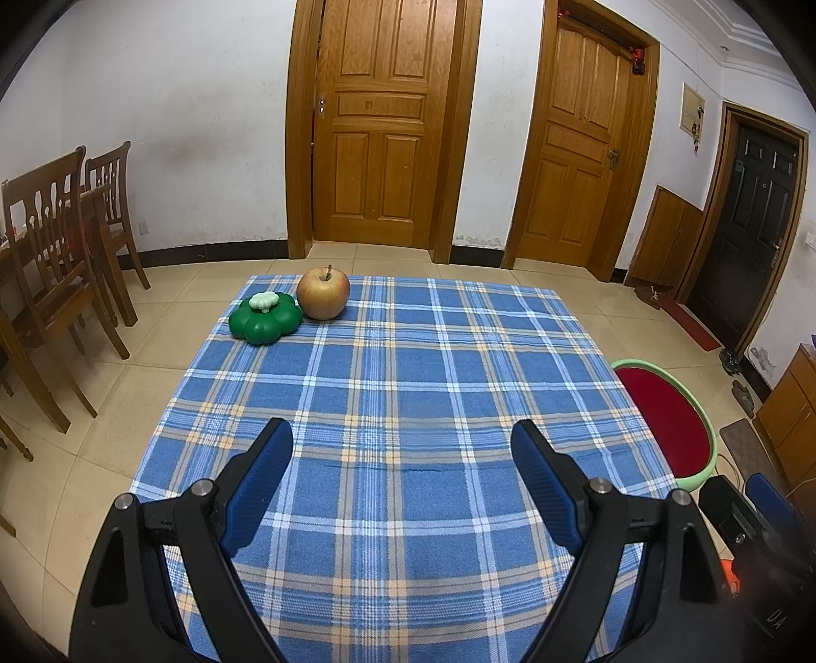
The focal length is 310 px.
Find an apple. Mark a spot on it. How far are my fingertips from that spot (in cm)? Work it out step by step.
Where the fingertips would meet: pixel (403, 418), depth ~ 13.1 cm
Apple: pixel (323, 295), depth ~ 37.1 cm
Ahead = object depth - fingertip depth = 37.1 - 13.1 = 24.0 cm
Right of the fingertips ~ -9.9 cm
Down from the fingertips ~ -8.6 cm
Straight-line distance = sqrt(ahead**2 + right**2 + down**2) = sqrt(24.0**2 + (-9.9)**2 + (-8.6)**2) = 27.3 cm
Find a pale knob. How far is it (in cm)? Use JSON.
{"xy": [264, 300], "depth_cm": 35.7}
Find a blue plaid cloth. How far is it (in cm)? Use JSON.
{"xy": [408, 388], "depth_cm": 32.1}
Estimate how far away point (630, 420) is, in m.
0.30
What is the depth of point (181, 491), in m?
0.19
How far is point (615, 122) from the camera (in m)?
1.46
